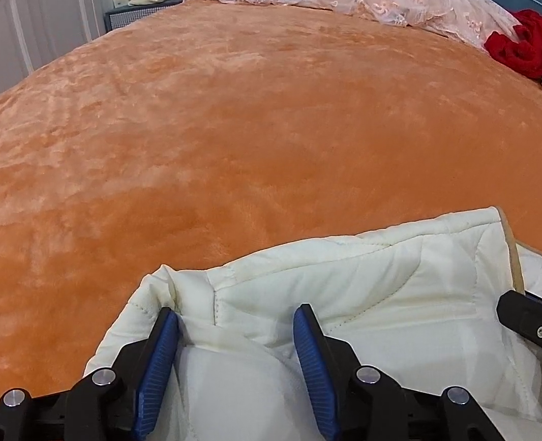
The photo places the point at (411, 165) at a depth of 20.2 centimetres.
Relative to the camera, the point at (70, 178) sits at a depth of 17.4 centimetres.
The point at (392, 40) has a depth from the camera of 52.5 centimetres.
